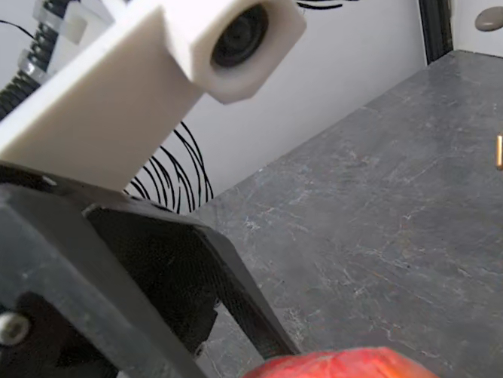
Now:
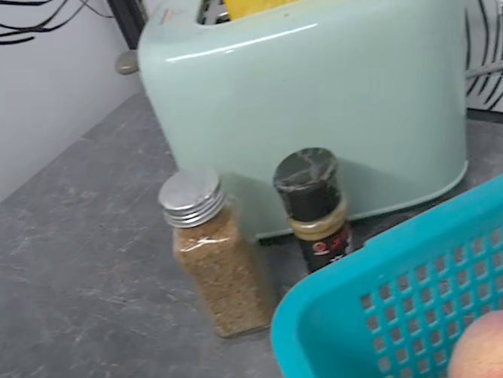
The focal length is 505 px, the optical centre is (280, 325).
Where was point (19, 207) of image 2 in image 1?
[300, 163]
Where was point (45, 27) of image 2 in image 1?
out of view
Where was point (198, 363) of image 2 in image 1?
[495, 345]
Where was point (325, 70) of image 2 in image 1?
out of view
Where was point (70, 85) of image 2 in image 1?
[360, 55]
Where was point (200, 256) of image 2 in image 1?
out of view
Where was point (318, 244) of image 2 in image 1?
out of view
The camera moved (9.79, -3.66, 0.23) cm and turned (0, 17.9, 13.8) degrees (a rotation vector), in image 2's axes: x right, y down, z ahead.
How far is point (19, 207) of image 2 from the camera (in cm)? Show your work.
Same point in image 1: (300, 163)
Lens distortion: small, but non-square pixels can throw off triangulation
Depth by eye ≈ 61.4 cm
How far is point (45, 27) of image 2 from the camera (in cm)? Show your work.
Same point in image 1: out of view, so can't triangulate
Depth by eye ≈ 67.3 cm
